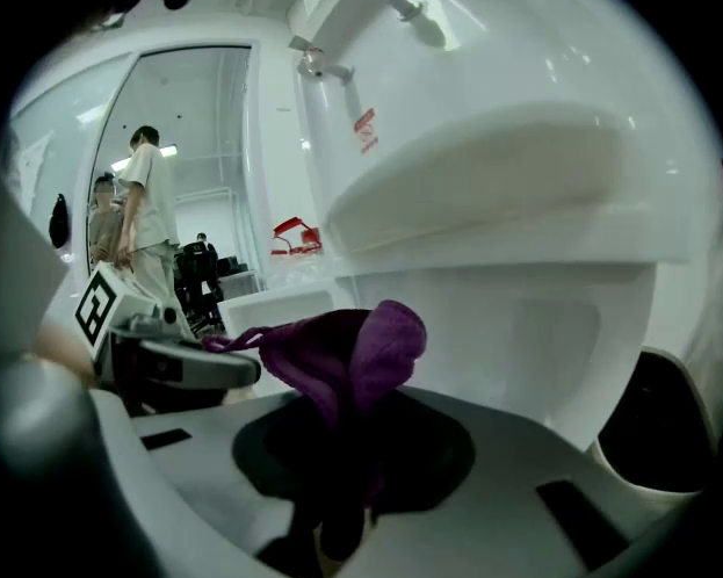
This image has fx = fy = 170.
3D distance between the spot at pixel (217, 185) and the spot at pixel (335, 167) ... 4443 millimetres
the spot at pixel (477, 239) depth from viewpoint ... 80 millimetres
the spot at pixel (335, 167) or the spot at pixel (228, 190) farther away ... the spot at pixel (228, 190)
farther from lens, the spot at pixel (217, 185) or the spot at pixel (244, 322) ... the spot at pixel (217, 185)
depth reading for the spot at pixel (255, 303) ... 292 millimetres
